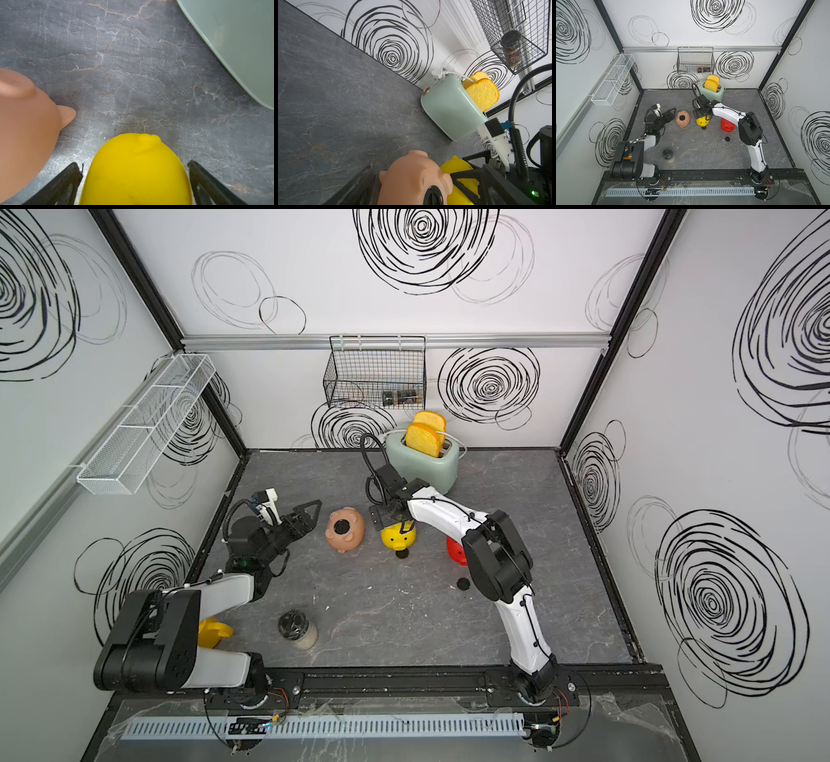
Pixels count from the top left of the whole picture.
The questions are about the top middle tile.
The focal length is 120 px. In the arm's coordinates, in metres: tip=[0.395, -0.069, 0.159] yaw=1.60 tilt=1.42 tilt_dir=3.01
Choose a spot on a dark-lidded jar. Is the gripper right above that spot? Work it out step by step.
Dark-lidded jar: at (511, 48)
Where the gripper would land: (348, 203)
Offset right in the image ≈ 0.135 m
Offset up in the image ≈ 0.262 m
Image right, in the arm's axes = (cos(yaw), sin(yaw)) = (cos(1.60), sin(1.60)) = (-0.029, 1.000)
Image up, in the arm's axes = (-sin(yaw), cos(yaw)) = (-1.000, -0.029)
Move = offset right × image right + offset up × image up = 0.135 × (-0.029, 1.000) + 0.262 × (-1.000, -0.029) = (-0.266, 0.127) m
Goal = tip + move = (0.395, -0.069) + (-0.266, 0.127) = (0.129, 0.058) m
Distance to move = √((-0.266)² + 0.127²) = 0.295 m
Lined up (within 0.02 m)? 0.295 ≥ 0.02, so no
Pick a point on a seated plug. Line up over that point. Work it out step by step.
Seated plug: at (436, 74)
Where the gripper would land: (348, 203)
Offset right in the image ≈ 0.073 m
Offset up in the image ≈ 0.304 m
Image right, in the arm's axes = (cos(yaw), sin(yaw)) = (cos(1.60), sin(1.60)) = (-0.029, 1.000)
Image up, in the arm's axes = (-sin(yaw), cos(yaw)) = (-1.000, -0.029)
Move = offset right × image right + offset up × image up = 0.073 × (-0.029, 1.000) + 0.304 × (-1.000, -0.029) = (-0.306, 0.064) m
Goal = tip + move = (0.395, -0.069) + (-0.306, 0.064) = (0.089, -0.005) m
Distance to move = √((-0.306)² + 0.064²) = 0.313 m
Lined up to begin with (within 0.02 m)? 0.313 ≥ 0.02, so no
